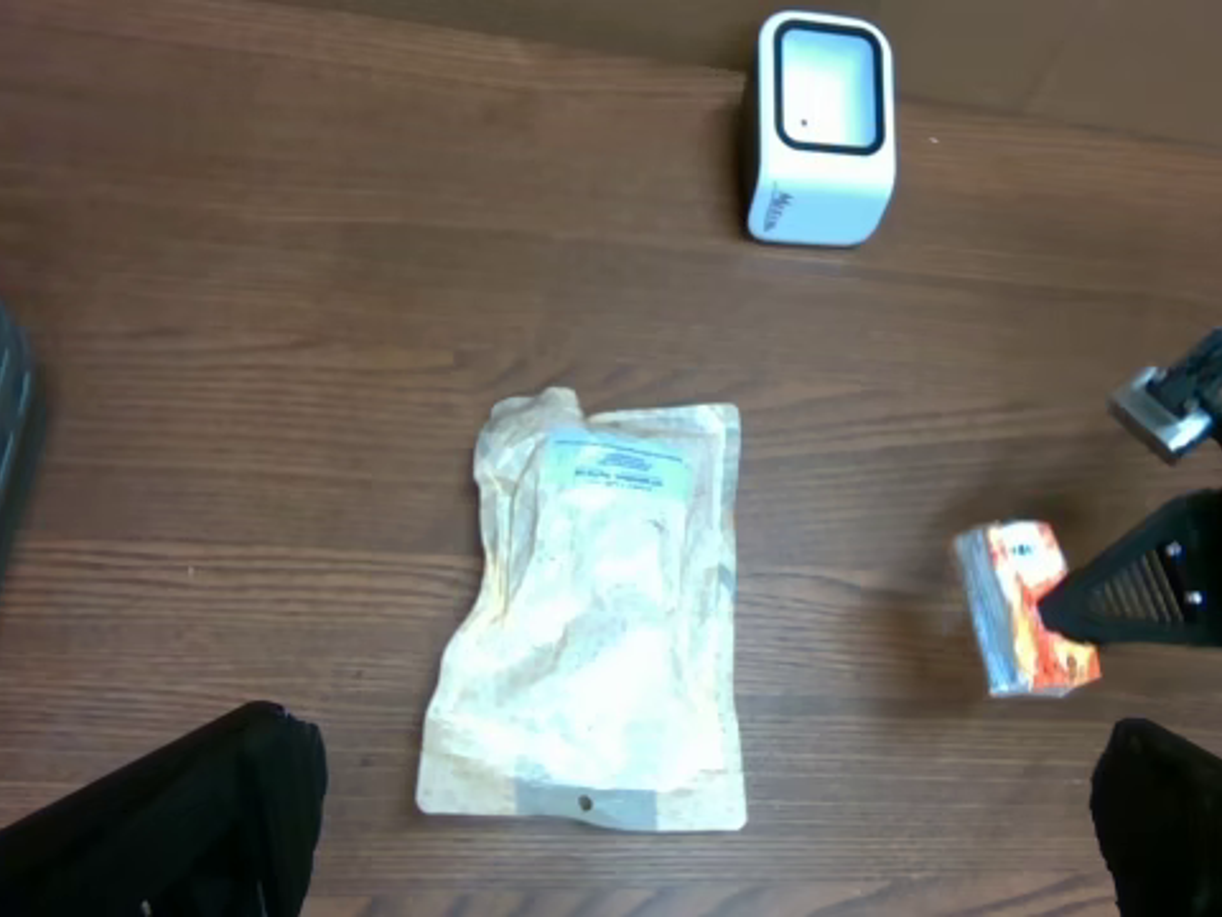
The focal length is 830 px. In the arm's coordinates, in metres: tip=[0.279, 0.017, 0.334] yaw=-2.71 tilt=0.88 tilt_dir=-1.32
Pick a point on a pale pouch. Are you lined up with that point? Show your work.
Pale pouch: pixel (581, 714)
Where the gripper would land, going straight down: (554, 795)
Gap right in the image ~ 0.010 m
Gap up in the image ~ 0.037 m
Image right, in the arm's axes = (cos(yaw), sin(yaw)) = (cos(-2.71), sin(-2.71)) = (-0.908, -0.418)
Image up, in the arm's axes = (-sin(yaw), cos(yaw)) = (0.418, -0.908)
Move = gap right * image right + gap up * image up = 0.010 * (-0.908, -0.418) + 0.037 * (0.418, -0.908) = (0.006, -0.038) m
New position = tip + move = (0.279, 0.017) + (0.006, -0.038) = (0.285, -0.021) m
Distance to move = sqrt(0.006**2 + (-0.038)**2) = 0.038 m
Lined up (within 0.02 m)? 0.038 >= 0.02, so no
